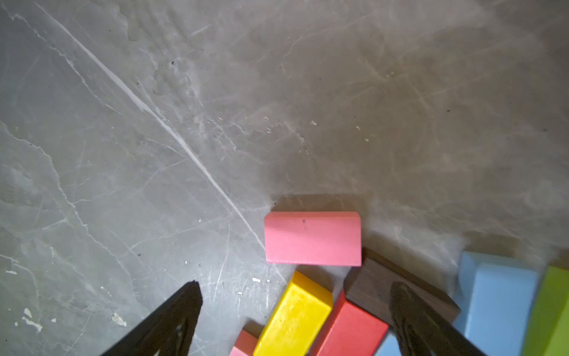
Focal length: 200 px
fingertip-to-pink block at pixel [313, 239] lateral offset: Right: 0.014 m
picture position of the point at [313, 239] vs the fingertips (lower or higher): Higher
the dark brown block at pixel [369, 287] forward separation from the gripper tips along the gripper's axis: 0.022 m
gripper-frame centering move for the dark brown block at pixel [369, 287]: Right: 0.049 m, down: 0.025 m
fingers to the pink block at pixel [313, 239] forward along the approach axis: 0.036 m
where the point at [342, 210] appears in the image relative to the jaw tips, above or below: Above
